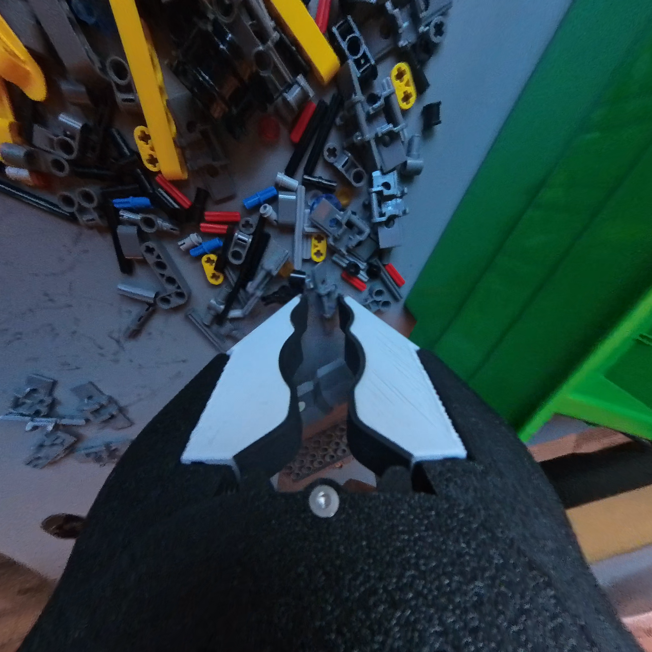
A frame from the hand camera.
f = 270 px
Measure point (73, 469) to point (619, 149), straight line. Report lengths in metres. Number only.
0.31

I'd like the distance from the camera to point (562, 78). Report lengths in metres. Number only.
0.10

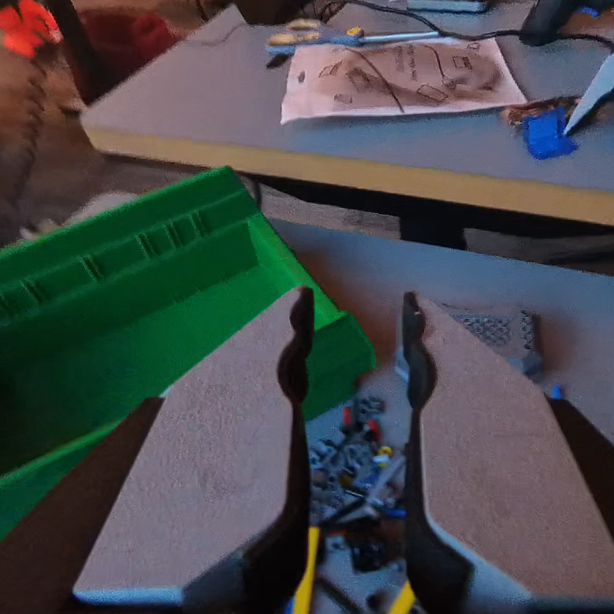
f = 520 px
Measure point (403, 587) to point (460, 484), straight line. Report lengths in metres. Number only.
0.25

I'd like the distance from the camera to point (245, 208). Report lengths in metres. Number only.
0.48

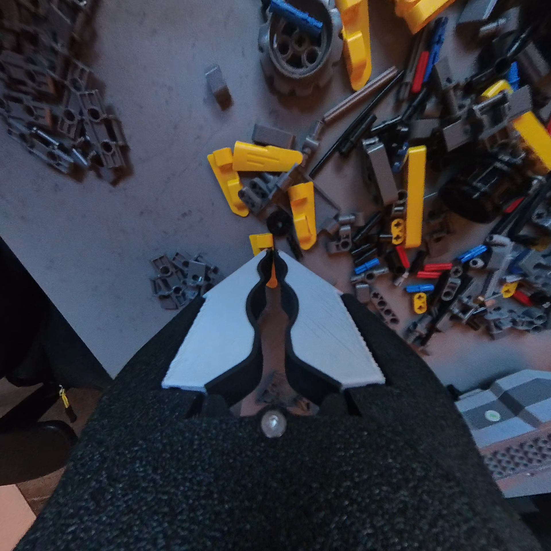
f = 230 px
Measure point (207, 404) to point (364, 201), straight line. Report lengths in metres. Number only.
0.13

I'd like the distance from the camera to point (336, 71). Report lengths in metres. Number only.
0.12

